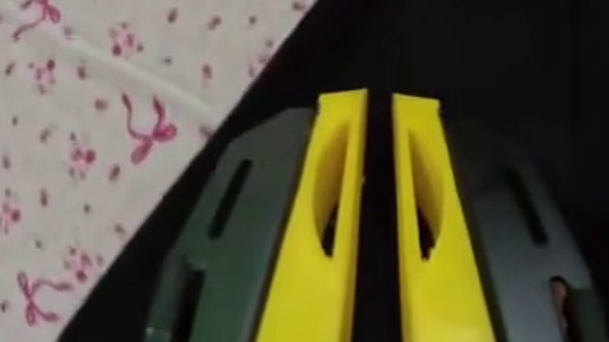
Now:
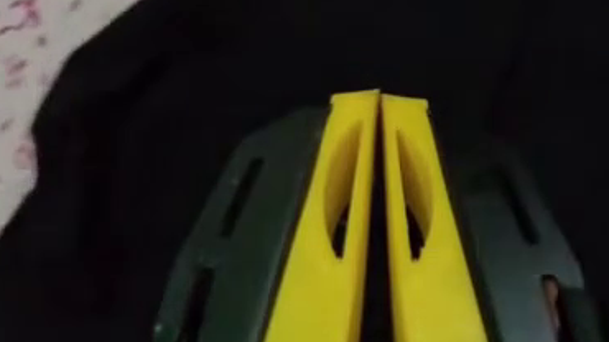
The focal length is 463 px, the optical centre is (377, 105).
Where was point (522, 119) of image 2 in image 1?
out of view
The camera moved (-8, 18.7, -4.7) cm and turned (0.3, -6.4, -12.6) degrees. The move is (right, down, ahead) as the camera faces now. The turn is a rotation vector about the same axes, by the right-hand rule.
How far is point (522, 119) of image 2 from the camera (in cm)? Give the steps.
Same point in image 1: out of view, so can't triangulate
Depth by eye ≈ 23.9 cm
